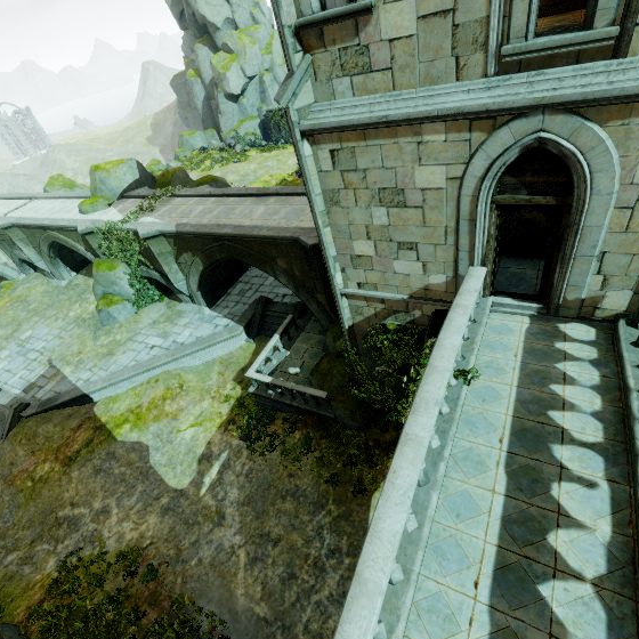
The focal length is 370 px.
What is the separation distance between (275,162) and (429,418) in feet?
126

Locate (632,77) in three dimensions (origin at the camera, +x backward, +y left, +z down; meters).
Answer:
(-5.25, -4.51, -3.48)

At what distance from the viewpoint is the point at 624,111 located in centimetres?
551

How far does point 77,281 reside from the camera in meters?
27.0

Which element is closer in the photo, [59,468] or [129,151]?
[59,468]

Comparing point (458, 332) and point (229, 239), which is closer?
point (458, 332)

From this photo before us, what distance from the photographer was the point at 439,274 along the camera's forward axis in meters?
8.99

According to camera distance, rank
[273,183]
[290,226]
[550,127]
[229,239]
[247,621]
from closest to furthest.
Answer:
[550,127] → [247,621] → [290,226] → [229,239] → [273,183]

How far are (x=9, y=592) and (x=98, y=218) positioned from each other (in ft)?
57.4

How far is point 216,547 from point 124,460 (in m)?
6.17

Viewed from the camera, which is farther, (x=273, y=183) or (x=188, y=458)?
(x=273, y=183)

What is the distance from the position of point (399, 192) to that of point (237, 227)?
892 cm

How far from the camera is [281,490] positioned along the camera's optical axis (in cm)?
1289

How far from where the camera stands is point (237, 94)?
43011mm

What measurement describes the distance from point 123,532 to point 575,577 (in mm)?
14308

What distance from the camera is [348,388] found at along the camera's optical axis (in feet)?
44.3

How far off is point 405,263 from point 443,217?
159cm

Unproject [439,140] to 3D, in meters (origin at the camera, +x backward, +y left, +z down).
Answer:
(-6.96, -2.29, -3.38)

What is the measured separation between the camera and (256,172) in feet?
121

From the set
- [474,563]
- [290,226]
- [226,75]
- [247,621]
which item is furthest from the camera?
[226,75]

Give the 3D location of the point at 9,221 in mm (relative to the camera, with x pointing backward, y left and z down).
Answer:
(-24125, 20030, -6294)

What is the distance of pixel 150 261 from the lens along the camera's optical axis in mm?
19838

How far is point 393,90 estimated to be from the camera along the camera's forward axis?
6.96m
